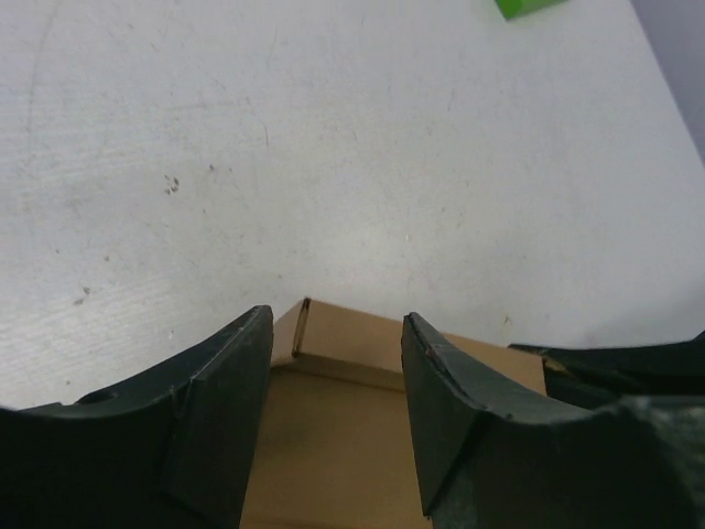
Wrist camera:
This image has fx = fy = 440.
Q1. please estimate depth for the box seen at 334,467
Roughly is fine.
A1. ~25 centimetres

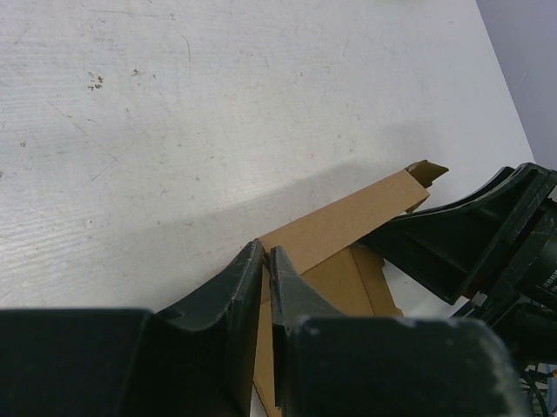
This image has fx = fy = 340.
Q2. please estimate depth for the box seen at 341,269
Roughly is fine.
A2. ~28 centimetres

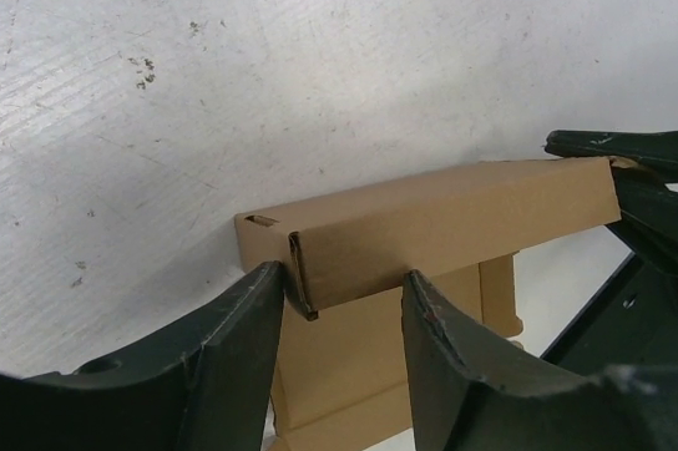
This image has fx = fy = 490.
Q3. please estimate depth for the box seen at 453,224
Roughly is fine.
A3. ~15 centimetres

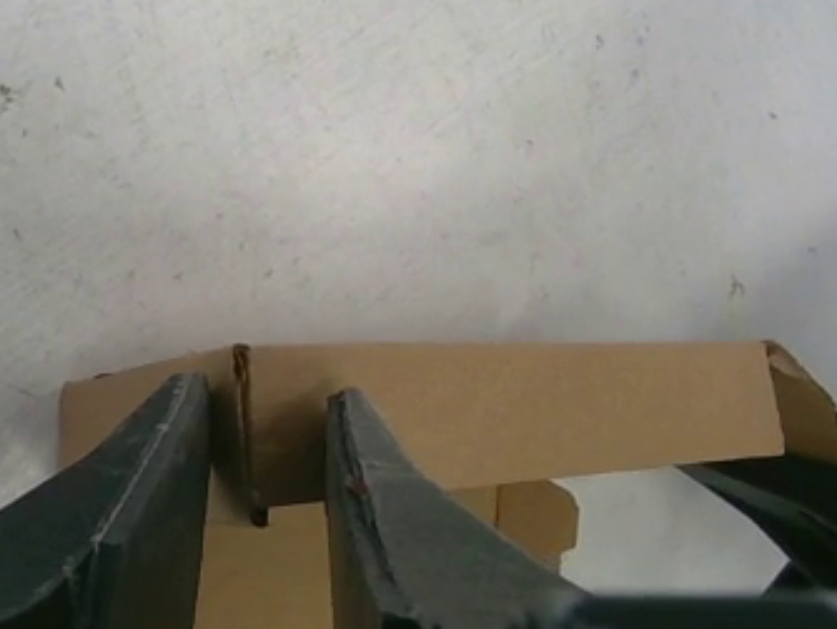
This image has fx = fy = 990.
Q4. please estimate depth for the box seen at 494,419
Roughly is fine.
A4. ~17 centimetres

